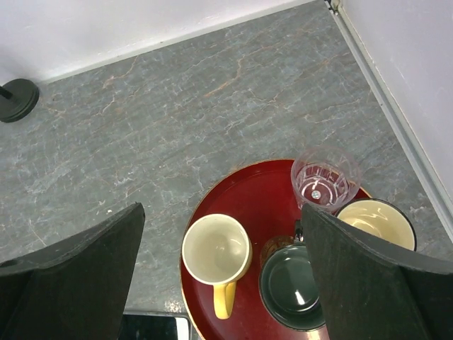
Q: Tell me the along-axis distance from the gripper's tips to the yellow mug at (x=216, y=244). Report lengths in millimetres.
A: 67 millimeters.
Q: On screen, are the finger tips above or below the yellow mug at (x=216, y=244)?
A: Above.
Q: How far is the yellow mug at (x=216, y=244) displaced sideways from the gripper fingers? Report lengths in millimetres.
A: Left 8 millimeters.
